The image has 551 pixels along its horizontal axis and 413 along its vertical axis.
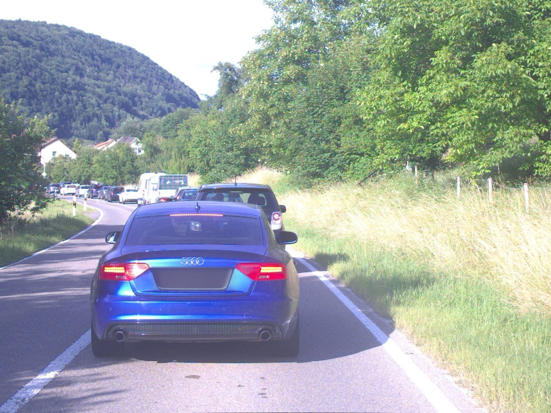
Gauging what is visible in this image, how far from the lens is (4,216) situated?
39.0 metres

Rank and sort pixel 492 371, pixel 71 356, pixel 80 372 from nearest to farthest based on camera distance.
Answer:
pixel 492 371, pixel 80 372, pixel 71 356

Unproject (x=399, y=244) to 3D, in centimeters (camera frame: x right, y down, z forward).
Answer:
(269, 82, 2550)

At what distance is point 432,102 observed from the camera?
31.5 metres

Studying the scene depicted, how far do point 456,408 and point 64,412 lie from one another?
2.70 metres

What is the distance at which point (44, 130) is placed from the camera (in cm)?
3908

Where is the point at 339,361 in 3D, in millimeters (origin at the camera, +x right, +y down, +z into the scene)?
(566, 1371, 10466)

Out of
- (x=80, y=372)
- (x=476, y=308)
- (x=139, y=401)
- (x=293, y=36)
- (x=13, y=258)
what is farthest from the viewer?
(x=293, y=36)

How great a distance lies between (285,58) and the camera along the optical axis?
65.2m

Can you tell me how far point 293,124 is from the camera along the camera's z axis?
6345 cm

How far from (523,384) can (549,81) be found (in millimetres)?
23213

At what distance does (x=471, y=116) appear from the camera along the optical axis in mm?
29502

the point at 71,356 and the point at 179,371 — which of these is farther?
the point at 71,356

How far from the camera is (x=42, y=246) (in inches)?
1115

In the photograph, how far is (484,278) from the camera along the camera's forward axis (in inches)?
677

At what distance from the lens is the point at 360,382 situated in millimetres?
9259

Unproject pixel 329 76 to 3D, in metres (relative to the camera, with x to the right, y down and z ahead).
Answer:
(2.59, -6.28, 57.18)

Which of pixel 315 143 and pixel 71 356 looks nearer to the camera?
pixel 71 356

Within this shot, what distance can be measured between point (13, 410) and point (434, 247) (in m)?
14.6

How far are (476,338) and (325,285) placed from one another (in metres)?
7.98

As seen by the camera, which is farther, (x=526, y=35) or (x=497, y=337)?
(x=526, y=35)

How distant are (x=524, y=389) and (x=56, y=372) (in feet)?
12.7

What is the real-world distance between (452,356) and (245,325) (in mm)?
2114
